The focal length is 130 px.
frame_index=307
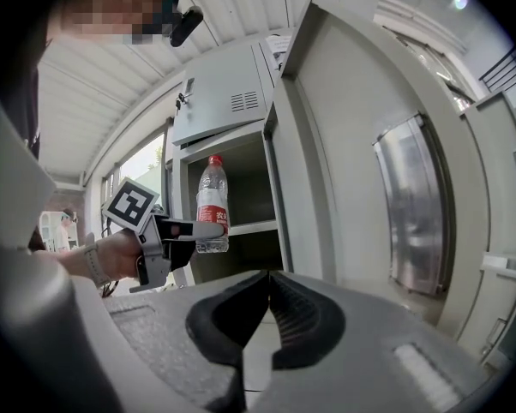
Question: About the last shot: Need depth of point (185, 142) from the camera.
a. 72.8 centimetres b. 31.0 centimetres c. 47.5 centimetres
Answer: b.

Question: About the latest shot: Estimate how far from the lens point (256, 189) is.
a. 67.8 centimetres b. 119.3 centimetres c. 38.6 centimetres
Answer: a.

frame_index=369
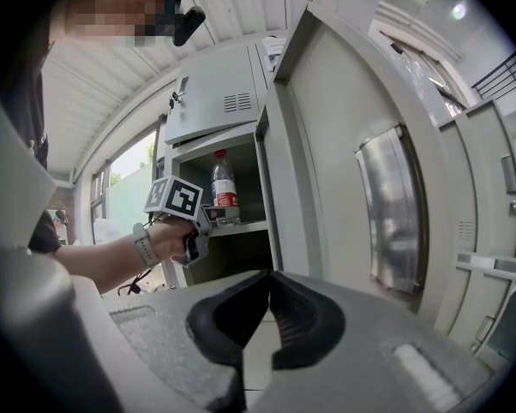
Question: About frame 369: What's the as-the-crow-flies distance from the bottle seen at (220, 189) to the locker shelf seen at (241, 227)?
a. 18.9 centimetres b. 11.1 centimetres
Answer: b.

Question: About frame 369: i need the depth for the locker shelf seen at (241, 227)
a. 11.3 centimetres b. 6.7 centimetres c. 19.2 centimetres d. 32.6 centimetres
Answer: d.

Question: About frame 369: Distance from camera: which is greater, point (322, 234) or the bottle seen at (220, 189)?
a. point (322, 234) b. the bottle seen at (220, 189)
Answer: b.

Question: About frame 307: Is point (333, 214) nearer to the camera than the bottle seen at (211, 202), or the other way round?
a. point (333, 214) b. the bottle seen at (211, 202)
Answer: a.

